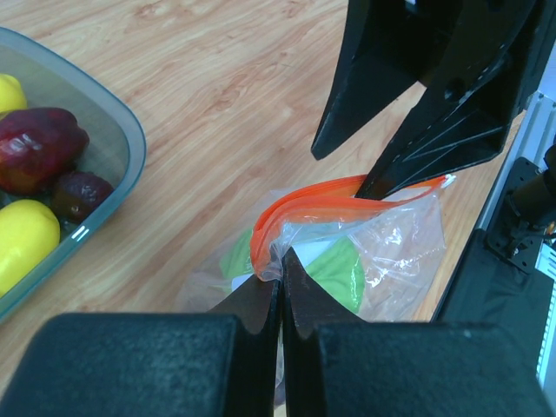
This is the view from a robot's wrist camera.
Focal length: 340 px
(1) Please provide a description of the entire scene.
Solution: A clear plastic bag with an orange band along its opening and a green patch lies on a light wooden surface, with black gripper jaws at its edge. To the left is a translucent grey container holding yellow and dark red fruit-like items. Dark equipment is partly visible at the right edge.
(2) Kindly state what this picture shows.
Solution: The picture shows black gripper parts around a plastic bag on a wooden surface, beside a container of fruit-like items.
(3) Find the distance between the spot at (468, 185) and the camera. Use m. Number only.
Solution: 0.486
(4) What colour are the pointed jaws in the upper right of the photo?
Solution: The jaws are black.
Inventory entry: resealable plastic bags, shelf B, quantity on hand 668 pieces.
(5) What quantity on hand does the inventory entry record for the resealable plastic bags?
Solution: 668 pieces
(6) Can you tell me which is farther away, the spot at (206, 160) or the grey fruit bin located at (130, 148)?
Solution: spot at (206, 160)
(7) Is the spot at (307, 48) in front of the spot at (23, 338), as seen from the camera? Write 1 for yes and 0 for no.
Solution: 0
